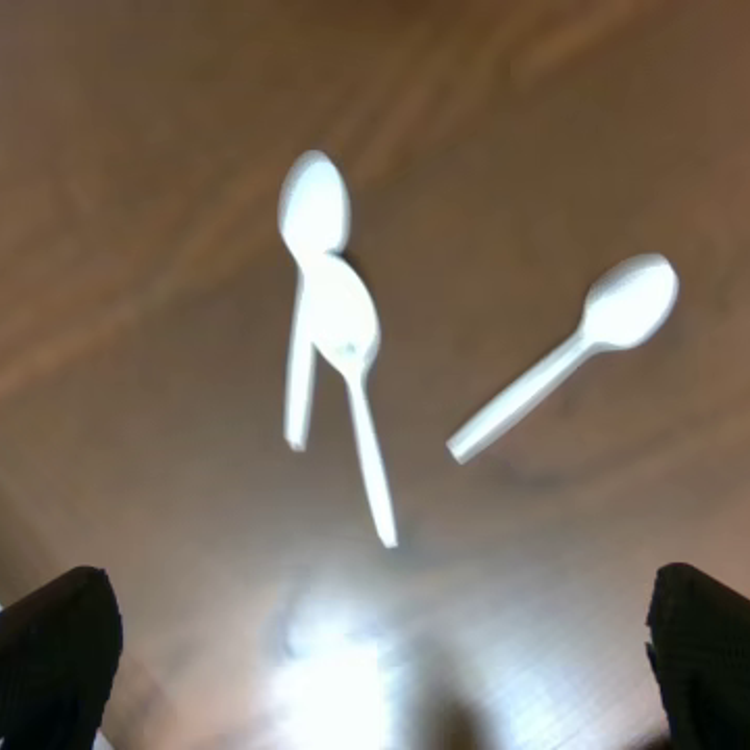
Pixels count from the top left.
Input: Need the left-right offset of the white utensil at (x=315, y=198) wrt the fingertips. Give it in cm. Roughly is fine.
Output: 3 centimeters to the left
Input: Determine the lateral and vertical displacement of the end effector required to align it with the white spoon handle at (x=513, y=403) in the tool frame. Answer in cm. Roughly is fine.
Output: 8 centimeters to the right, 11 centimeters down
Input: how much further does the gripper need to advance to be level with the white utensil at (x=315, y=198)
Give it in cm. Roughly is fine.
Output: 33 centimeters
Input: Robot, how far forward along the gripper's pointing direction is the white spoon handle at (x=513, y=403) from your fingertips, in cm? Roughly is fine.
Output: 28 centimeters
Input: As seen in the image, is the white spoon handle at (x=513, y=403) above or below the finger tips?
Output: above
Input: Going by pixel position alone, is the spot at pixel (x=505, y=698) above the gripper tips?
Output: no
